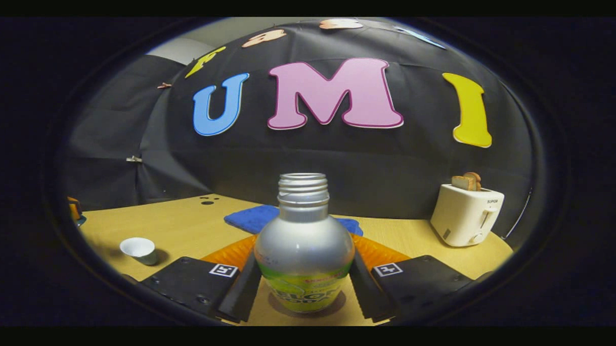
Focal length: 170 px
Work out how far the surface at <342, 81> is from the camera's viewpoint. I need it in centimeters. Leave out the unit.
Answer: 37.2
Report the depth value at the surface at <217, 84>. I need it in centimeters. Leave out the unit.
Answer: 46.2
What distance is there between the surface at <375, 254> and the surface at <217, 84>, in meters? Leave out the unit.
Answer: 0.720
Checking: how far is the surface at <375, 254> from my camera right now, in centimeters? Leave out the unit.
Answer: 9.0
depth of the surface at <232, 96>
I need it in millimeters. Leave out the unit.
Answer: 458
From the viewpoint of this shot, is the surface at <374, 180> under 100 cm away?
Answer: Yes.
